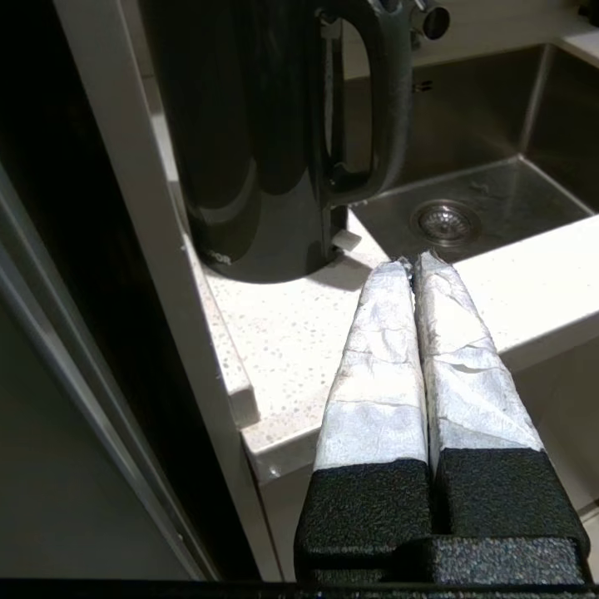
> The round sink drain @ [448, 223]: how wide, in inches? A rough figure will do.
Something like 4 inches.
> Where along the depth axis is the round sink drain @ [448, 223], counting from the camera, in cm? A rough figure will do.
87 centimetres.
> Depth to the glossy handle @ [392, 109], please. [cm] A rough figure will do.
Around 33 centimetres.
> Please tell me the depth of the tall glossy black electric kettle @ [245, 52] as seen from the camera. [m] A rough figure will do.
0.32 metres.
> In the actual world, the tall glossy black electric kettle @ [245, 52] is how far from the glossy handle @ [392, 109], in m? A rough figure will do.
About 0.09 metres apart.
